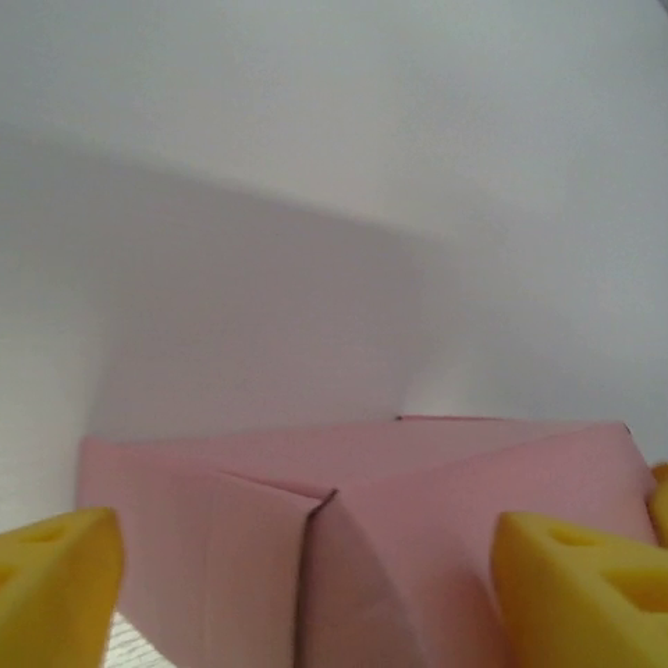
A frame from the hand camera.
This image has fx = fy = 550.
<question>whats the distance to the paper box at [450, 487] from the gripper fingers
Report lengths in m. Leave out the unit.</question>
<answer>0.031</answer>
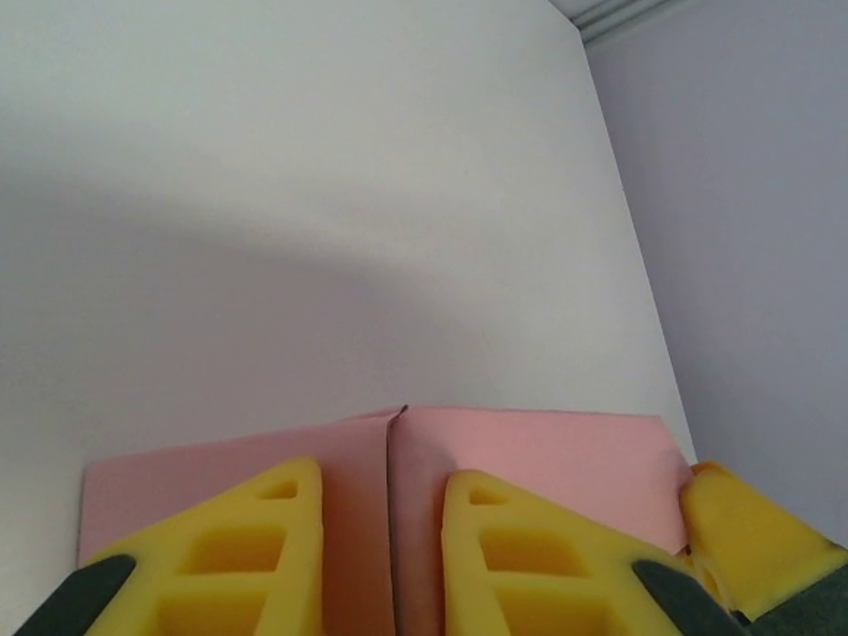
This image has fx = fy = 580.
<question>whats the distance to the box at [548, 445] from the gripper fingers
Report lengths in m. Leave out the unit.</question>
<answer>0.045</answer>
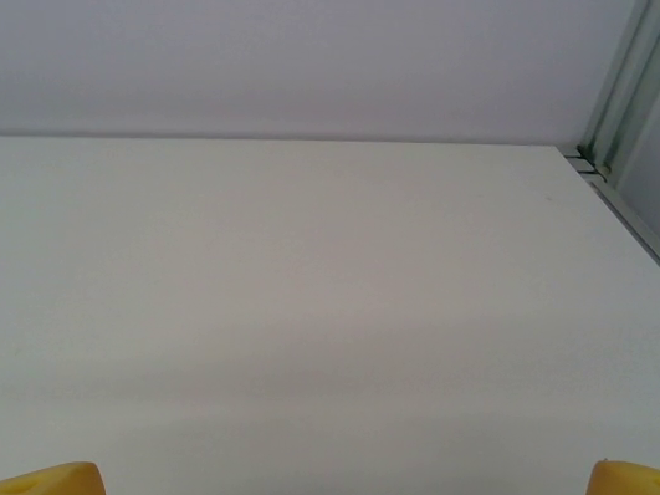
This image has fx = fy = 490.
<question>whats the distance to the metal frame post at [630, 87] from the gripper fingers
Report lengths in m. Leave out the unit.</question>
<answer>0.433</answer>
